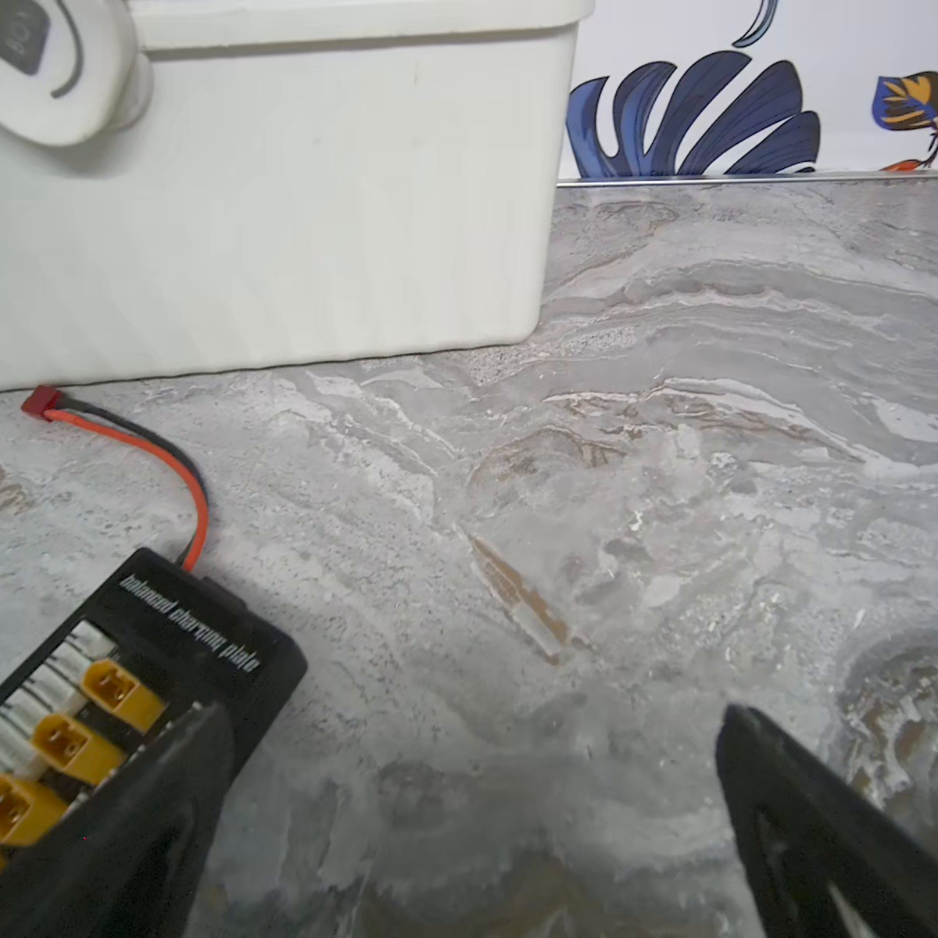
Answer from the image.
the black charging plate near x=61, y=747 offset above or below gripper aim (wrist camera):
1.5 in down
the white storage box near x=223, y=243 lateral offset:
3.8 in left
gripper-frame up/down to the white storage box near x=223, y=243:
2.4 in up
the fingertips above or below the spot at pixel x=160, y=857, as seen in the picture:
above
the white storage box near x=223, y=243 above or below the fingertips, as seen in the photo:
above
